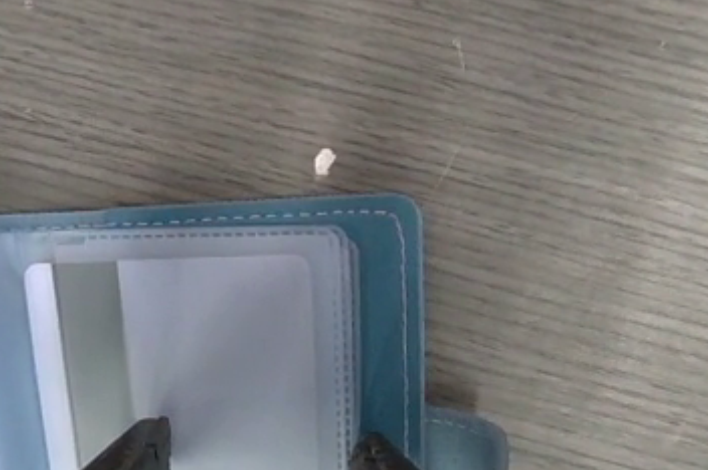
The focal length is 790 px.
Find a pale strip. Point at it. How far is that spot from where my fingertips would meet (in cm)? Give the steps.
Where the fingertips would meet: at (255, 447), depth: about 14.9 cm
Pale strip: at (91, 354), depth: about 15.4 cm
Ahead = object depth - fingertip depth = 15.4 - 14.9 = 0.5 cm
Right of the fingertips: about -3.2 cm
Down from the fingertips: about -1.8 cm
Total distance = sqrt(ahead^2 + right^2 + down^2) = sqrt(0.5^2 + (-3.2)^2 + (-1.8)^2) = 3.7 cm
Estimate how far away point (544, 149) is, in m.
0.137
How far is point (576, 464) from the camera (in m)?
0.152
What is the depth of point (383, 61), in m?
0.137
